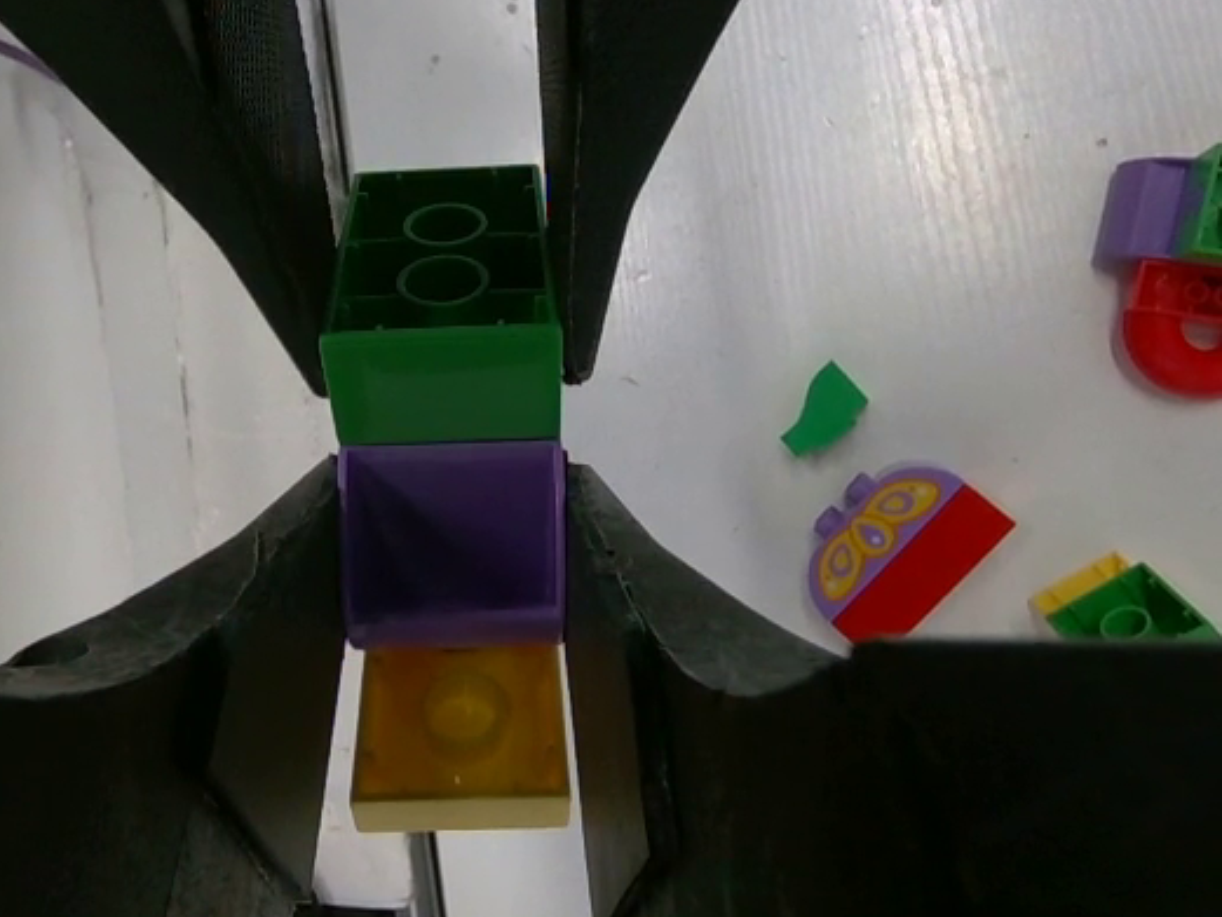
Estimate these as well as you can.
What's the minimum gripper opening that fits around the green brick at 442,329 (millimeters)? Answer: approximately 30 mm
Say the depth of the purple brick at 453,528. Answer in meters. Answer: approximately 0.132 m
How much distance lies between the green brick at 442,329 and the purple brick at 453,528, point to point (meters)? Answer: approximately 0.030 m
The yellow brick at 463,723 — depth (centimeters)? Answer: approximately 13.9 cm
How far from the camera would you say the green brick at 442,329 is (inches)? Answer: approximately 4.8 in
